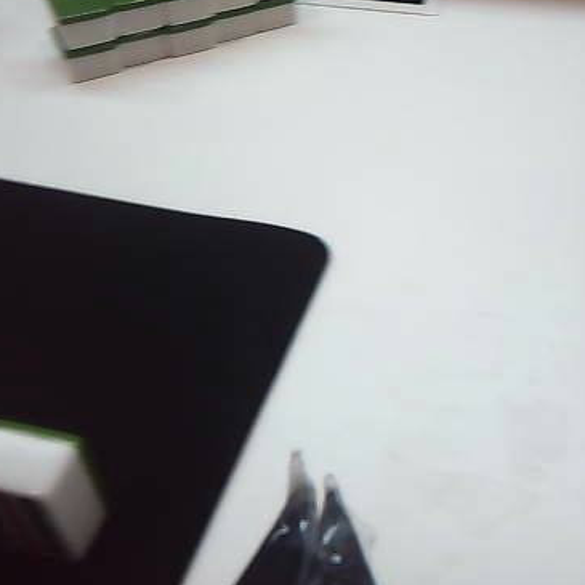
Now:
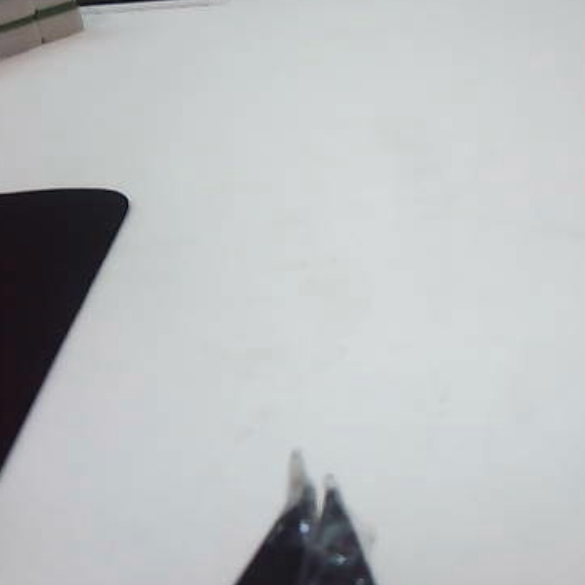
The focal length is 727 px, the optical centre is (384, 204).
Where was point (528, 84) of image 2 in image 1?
out of view
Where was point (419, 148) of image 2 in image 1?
out of view
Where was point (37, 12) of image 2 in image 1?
[259, 2]
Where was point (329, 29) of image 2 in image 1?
[543, 70]
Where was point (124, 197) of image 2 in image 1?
[323, 246]
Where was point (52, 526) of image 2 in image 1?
out of view
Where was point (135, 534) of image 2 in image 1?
out of view
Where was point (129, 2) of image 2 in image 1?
out of view
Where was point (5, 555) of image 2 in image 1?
out of view
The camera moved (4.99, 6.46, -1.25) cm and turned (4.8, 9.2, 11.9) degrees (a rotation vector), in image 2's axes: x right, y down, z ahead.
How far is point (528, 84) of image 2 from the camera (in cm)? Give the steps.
Same point in image 1: out of view, so can't triangulate
Depth ≈ 43.8 cm
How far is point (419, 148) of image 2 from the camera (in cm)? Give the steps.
Same point in image 1: out of view, so can't triangulate
Depth ≈ 38.7 cm
